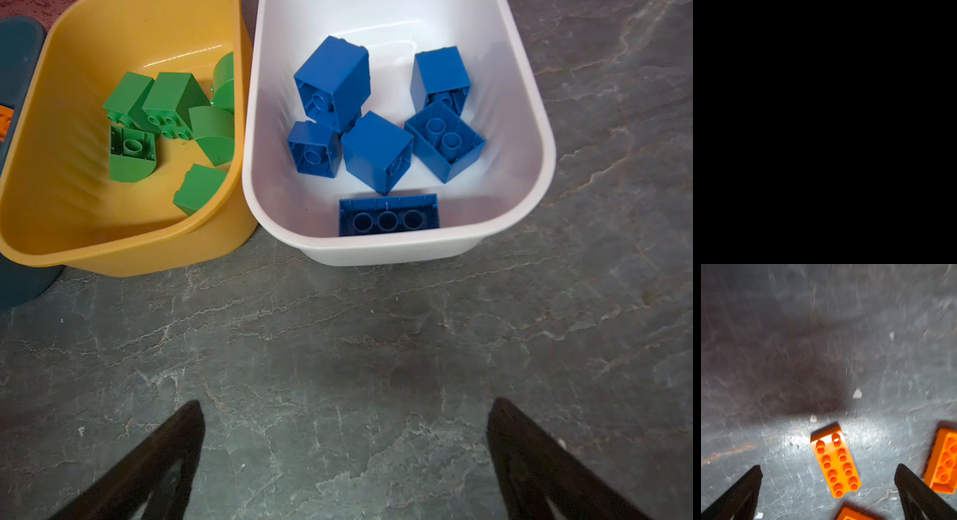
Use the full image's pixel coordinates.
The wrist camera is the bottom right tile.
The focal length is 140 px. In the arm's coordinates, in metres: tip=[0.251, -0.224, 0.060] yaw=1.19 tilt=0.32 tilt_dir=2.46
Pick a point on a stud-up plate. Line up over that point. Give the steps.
Stud-up plate: pixel (835, 459)
Spot straight below the gripper: (822, 440)
Gap right in the image ~ 0.013 m
Gap up in the image ~ -0.019 m
Image right, in the arm's axes = (cos(yaw), sin(yaw)) = (cos(1.19), sin(1.19)) = (0.372, 0.928)
Image up, in the arm's axes = (-sin(yaw), cos(yaw)) = (-0.928, 0.372)
Move = gap right * image right + gap up * image up = 0.013 * (0.372, 0.928) + (-0.019) * (-0.928, 0.372) = (0.022, 0.005) m
New position = tip + move = (0.251, -0.224) + (0.022, 0.005) = (0.273, -0.219) m
Length of the move = sqrt(0.022**2 + 0.005**2) = 0.023 m
Already lined up (within 0.02 m)? 0.023 >= 0.02, so no
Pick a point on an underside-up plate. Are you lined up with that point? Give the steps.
Underside-up plate: pixel (949, 459)
Spot straight below the gripper: (822, 440)
Gap right in the image ~ 0.135 m
Gap up in the image ~ -0.028 m
Image right, in the arm's axes = (cos(yaw), sin(yaw)) = (cos(1.19), sin(1.19)) = (0.372, 0.928)
Image up, in the arm's axes = (-sin(yaw), cos(yaw)) = (-0.928, 0.372)
Move = gap right * image right + gap up * image up = 0.135 * (0.372, 0.928) + (-0.028) * (-0.928, 0.372) = (0.076, 0.115) m
New position = tip + move = (0.251, -0.224) + (0.076, 0.115) = (0.327, -0.109) m
Length of the move = sqrt(0.076**2 + 0.115**2) = 0.138 m
Lined up (within 0.02 m)? 0.138 >= 0.02, so no
